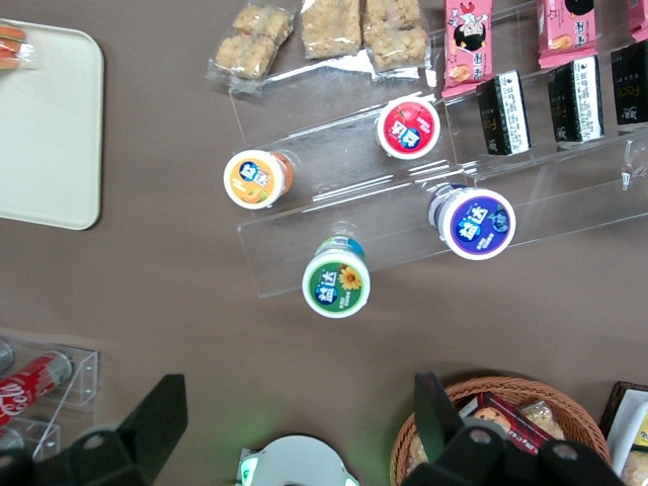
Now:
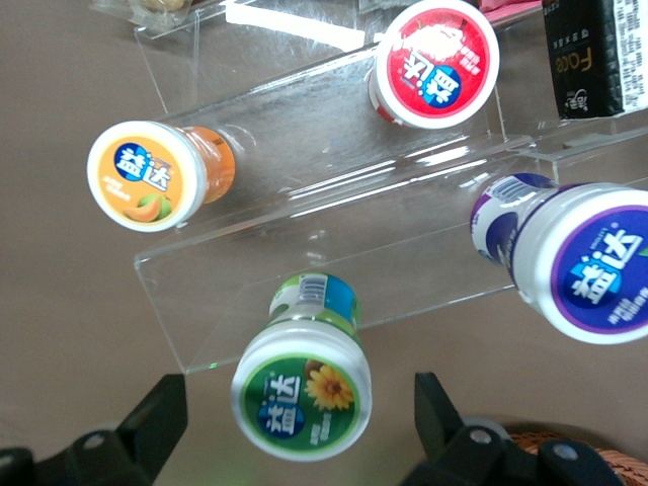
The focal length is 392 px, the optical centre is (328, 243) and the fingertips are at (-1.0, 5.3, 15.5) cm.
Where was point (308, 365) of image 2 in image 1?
[340, 266]
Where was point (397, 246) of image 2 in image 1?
[387, 223]
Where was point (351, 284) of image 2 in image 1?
[361, 244]
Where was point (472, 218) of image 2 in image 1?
[428, 207]
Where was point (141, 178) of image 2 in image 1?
[252, 180]
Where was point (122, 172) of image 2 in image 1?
[242, 176]
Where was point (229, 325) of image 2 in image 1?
[288, 268]
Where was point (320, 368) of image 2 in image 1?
[346, 267]
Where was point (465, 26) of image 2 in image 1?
[422, 110]
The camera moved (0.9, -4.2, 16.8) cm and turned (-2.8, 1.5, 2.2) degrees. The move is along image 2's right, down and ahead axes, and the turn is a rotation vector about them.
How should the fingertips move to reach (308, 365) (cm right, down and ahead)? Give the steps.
Same point in image 1: (340, 266)
Lens distortion: small
With the camera's turn undone = (340, 266) rotated by (2.8, -1.5, -2.2) degrees = (330, 247)
Shift in y = 247 - 365 = -118 px
Pixels from centre = 247 - 243 = 4 px
Depth = (focal length * move down - pixels from centre * move ahead) / shift = (392 * (-4.2) - 4 * 16.8) / (-118) = (-1646.4 - 67.2) / (-118) = -1713.6 / (-118) = 14.5 cm
Right of the camera = (x - centre x) * depth / focal length = (308 - 328) * 14.5 / 392 = -0.7 cm
Down from the camera = (y - centre y) * depth / focal length = (365 - 243) * 14.5 / 392 = 4.5 cm
From the fingertips = (right, down, depth) - fingertips = (-0.7, 4.5, 14.5) - (-1.0, 5.3, 15.5) = (0.3, -0.8, -1.0) cm
Would closing now pinch that exact spot? yes
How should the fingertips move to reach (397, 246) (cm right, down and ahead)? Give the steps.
Same point in image 1: (387, 223)
Lens distortion: small
With the camera's turn undone = (387, 223) rotated by (2.8, -1.5, -2.2) degrees = (376, 202)
Shift in y = 202 - 246 = -44 px
Pixels from centre = 202 - 243 = -41 px
Depth = (focal length * move down - pixels from centre * move ahead) / shift = (392 * (-4.2) - (-41) * 16.8) / (-44) = (-1646.4 - (-688.8)) / (-44) = -957.6 / (-44) = 21.8 cm
Right of the camera = (x - centre x) * depth / focal length = (397 - 328) * 21.8 / 392 = 3.8 cm
Down from the camera = (y - centre y) * depth / focal length = (246 - 243) * 21.8 / 392 = 0.2 cm
From the fingertips = (right, down, depth) - fingertips = (3.8, 0.2, 21.8) - (-1.0, 5.3, 15.5) = (4.8, -5.1, 6.3) cm
Would closing now pinch that exact spot? no
